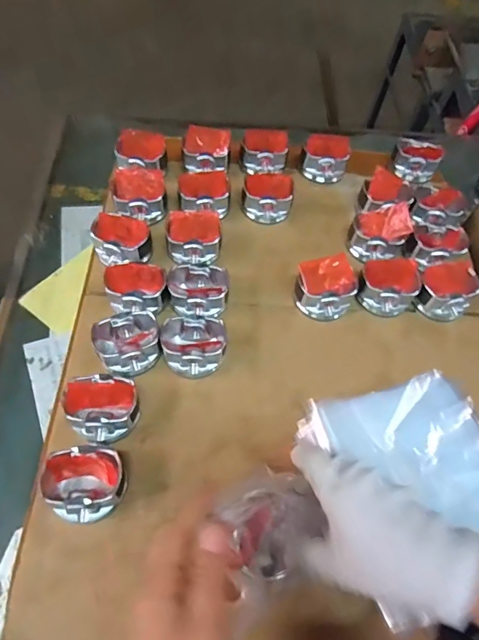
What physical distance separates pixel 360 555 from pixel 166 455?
0.751 feet

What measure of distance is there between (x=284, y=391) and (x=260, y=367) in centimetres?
4.0

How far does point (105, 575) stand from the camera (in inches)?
15.66

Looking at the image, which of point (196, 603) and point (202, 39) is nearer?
point (196, 603)

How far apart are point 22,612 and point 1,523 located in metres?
0.11

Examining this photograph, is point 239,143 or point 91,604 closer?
point 91,604

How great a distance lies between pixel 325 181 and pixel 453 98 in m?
0.54

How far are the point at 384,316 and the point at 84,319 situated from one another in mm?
364

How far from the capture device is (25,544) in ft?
1.32

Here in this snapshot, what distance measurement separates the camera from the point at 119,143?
0.63 m

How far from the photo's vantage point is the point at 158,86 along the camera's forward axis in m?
2.12

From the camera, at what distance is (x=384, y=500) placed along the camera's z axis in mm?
301

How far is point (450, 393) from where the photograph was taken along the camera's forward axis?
0.50 meters

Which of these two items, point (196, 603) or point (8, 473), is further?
point (8, 473)

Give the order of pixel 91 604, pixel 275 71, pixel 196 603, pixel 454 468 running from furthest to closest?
pixel 275 71, pixel 454 468, pixel 91 604, pixel 196 603

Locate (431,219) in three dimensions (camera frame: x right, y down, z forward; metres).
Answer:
(0.264, -0.138, 0.617)

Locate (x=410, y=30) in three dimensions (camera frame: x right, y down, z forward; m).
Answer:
(0.462, -0.777, 1.207)

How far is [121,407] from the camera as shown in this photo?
461 mm

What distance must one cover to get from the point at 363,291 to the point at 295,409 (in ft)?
0.57

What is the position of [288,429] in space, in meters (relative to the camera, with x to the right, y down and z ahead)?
(0.052, 0.116, 0.474)

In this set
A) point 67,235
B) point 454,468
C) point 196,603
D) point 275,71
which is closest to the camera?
point 196,603

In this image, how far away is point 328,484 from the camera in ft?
1.05

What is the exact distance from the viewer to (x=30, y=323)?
584mm
